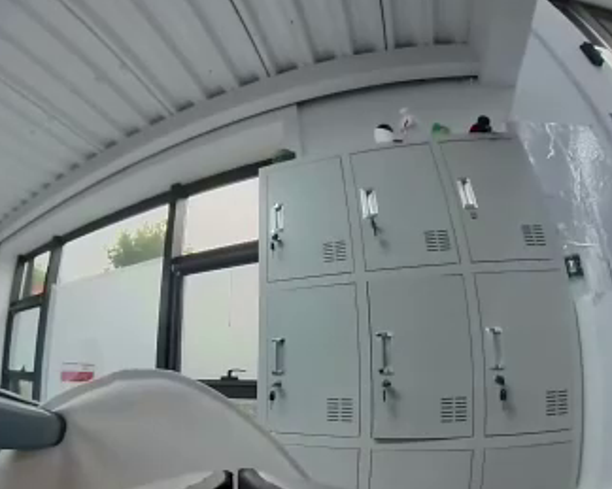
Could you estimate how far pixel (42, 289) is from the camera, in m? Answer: It's roughly 2.385 metres from the lens.
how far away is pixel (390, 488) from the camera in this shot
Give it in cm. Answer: The depth is 57.9 centimetres.
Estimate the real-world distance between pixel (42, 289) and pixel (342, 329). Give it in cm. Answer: Straight line: 347.0 centimetres.
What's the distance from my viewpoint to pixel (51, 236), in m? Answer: Roughly 2.582 metres.
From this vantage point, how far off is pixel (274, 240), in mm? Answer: Estimated at 969 millimetres.
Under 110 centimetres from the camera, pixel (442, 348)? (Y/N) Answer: Y
